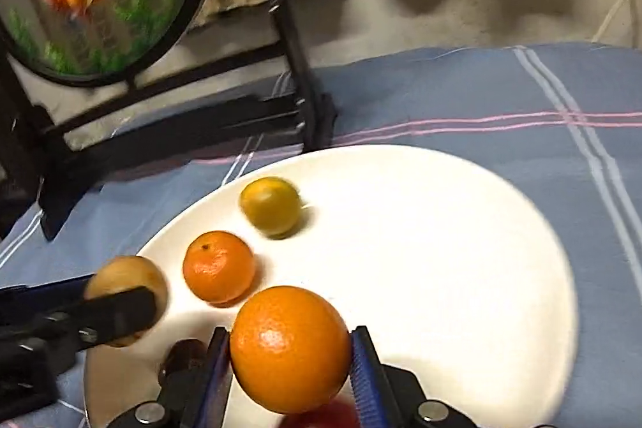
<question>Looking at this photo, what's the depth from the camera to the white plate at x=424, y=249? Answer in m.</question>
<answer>0.212 meters, roughly.</answer>
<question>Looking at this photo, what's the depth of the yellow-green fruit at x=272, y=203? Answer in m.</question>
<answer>0.249 meters, roughly.</answer>
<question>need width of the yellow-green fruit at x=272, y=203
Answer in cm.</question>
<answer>The yellow-green fruit at x=272, y=203: about 4.1 centimeters.</answer>
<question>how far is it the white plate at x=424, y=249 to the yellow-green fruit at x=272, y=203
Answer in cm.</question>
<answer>Roughly 9.9 centimeters.</answer>
